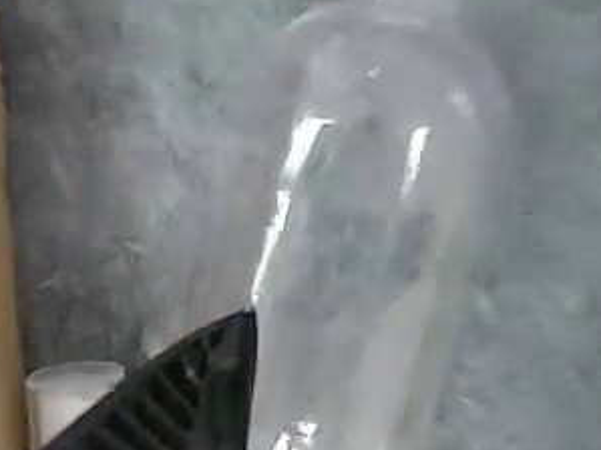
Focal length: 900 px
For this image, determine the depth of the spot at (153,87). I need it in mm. 170 millimetres
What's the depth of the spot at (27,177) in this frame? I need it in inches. 6.8 inches
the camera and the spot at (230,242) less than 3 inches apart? no
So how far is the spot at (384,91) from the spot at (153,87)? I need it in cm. 4.3 centimetres
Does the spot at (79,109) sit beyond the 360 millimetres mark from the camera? no
